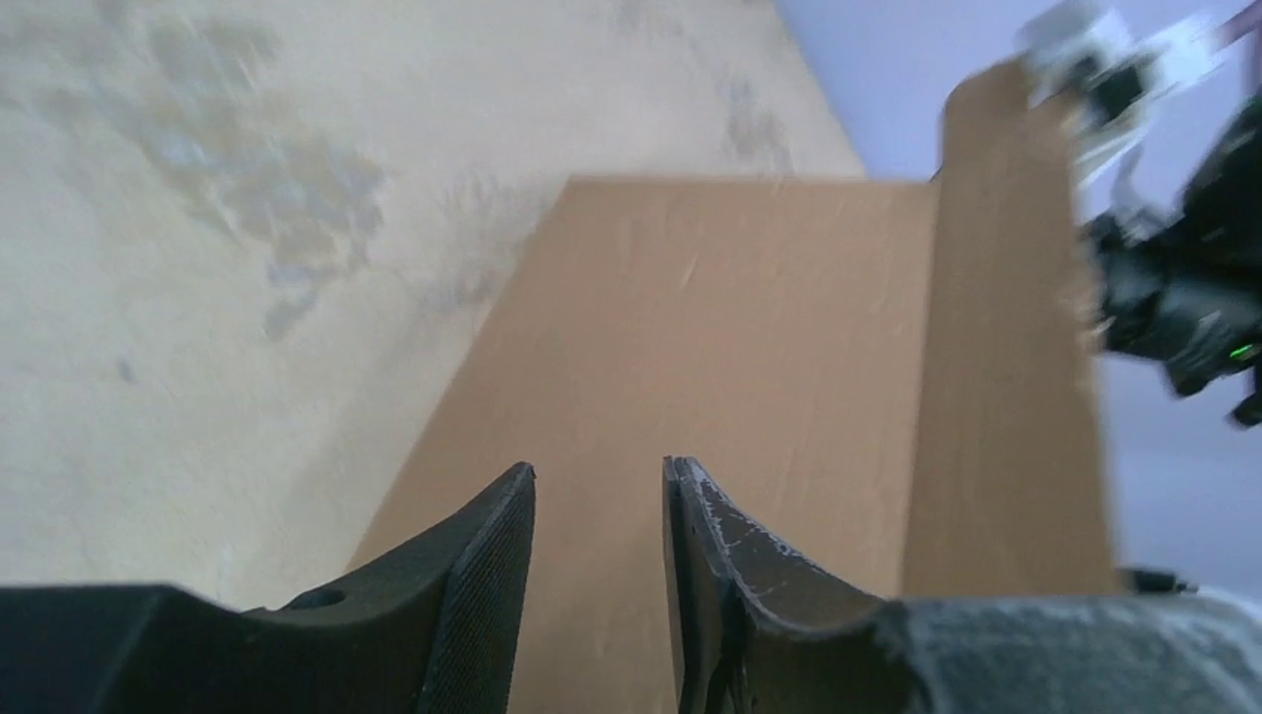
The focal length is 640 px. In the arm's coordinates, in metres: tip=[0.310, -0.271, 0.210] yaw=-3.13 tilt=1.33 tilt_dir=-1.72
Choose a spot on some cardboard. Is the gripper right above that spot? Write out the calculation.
Cardboard: pixel (808, 333)
Spot straight below the gripper: (397, 566)
Gap right in the picture ≈ 0.098 m
Gap up in the picture ≈ 0.073 m
Picture right, in the arm's axes = (cos(yaw), sin(yaw)) = (cos(-3.13), sin(-3.13)) = (-1.000, -0.012)
Picture up, in the arm's axes = (-sin(yaw), cos(yaw)) = (0.012, -1.000)
Move = gap right · picture right + gap up · picture up = 0.098 · (-1.000, -0.012) + 0.073 · (0.012, -1.000) = (-0.097, -0.074) m
Target = tip + move = (0.310, -0.271) + (-0.097, -0.074) = (0.213, -0.345) m
Distance to move = √((-0.097)² + (-0.074)²) = 0.122 m
Lined up (within 0.02 m)? 0.122 ≥ 0.02, so no
